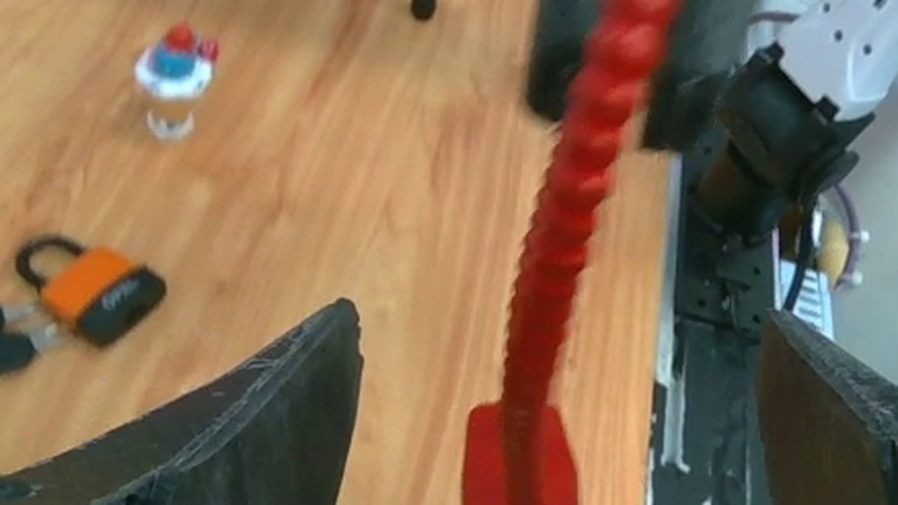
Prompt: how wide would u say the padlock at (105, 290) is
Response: The padlock at (105, 290) measures 4.2 centimetres across.

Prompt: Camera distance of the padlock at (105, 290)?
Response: From the lens, the padlock at (105, 290) is about 44.9 centimetres away.

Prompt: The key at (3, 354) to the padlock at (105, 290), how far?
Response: The distance of the key at (3, 354) from the padlock at (105, 290) is about 5.4 centimetres.

